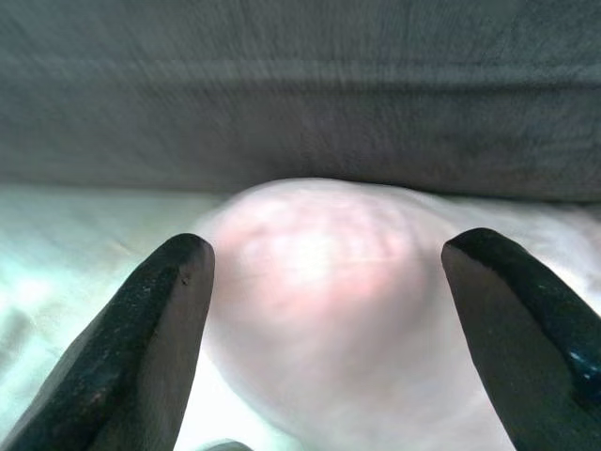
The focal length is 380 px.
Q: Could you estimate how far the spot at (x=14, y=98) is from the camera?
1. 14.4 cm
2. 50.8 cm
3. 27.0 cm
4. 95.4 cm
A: 1
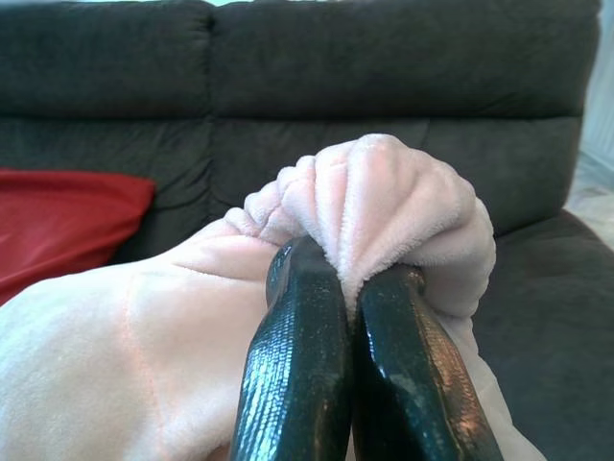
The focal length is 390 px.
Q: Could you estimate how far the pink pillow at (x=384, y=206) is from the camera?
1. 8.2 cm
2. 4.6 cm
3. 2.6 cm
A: 1
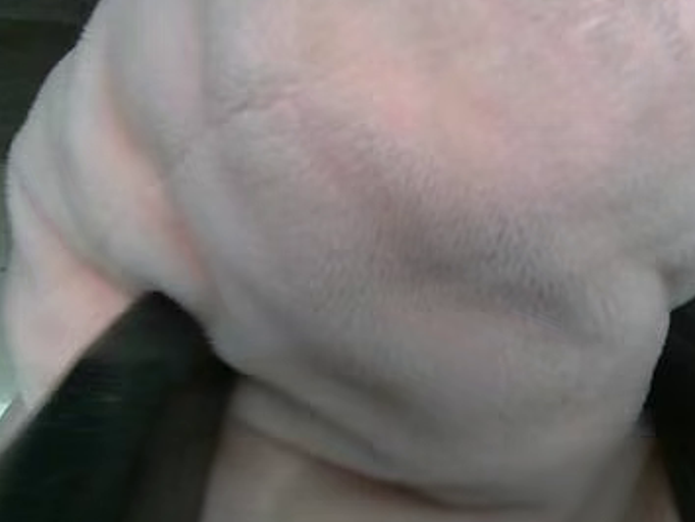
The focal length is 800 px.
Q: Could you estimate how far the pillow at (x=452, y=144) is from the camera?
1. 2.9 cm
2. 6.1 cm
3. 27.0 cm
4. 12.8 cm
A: 2
